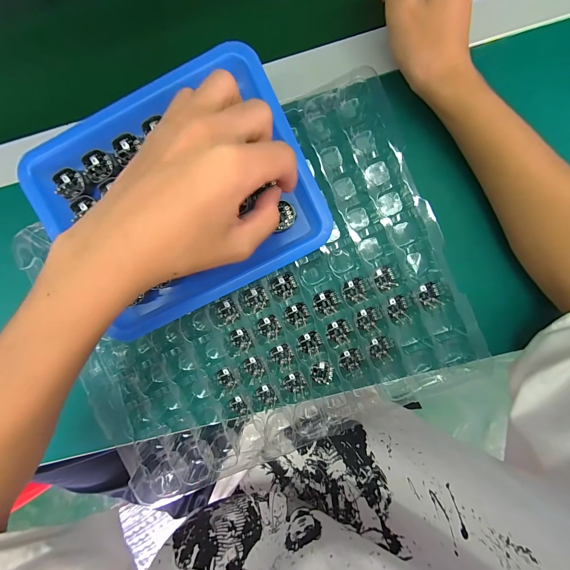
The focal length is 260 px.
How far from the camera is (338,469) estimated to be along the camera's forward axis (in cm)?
26.6

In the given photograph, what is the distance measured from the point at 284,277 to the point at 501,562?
236 mm

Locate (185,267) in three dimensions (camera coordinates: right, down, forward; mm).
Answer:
(-53, -9, 141)

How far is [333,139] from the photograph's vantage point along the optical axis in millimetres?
253

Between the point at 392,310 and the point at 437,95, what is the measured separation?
0.615 feet

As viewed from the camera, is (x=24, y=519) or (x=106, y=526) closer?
(x=106, y=526)

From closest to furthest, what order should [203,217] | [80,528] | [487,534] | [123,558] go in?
[203,217] → [487,534] → [80,528] → [123,558]

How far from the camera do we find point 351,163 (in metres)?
0.255

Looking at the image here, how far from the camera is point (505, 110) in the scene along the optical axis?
203 millimetres

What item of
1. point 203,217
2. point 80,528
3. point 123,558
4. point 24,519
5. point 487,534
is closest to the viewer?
point 203,217

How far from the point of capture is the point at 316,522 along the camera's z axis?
0.211m

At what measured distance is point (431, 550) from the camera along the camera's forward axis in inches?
7.02

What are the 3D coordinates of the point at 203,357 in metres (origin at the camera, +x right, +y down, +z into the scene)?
(-0.085, 0.075, 0.272)

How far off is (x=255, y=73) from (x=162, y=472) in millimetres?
386

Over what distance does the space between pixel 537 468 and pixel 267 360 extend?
8.87 inches

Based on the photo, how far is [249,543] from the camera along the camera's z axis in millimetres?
237

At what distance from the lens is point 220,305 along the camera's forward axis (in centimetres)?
26.9

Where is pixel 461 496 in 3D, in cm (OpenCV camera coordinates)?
(11.4, 13.6, 16.9)

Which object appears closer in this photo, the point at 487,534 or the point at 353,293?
the point at 487,534

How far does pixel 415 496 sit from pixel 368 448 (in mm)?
47

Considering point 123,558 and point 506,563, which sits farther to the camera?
point 123,558

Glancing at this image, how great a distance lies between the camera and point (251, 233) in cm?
15.6

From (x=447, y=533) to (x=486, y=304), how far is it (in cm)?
20.1
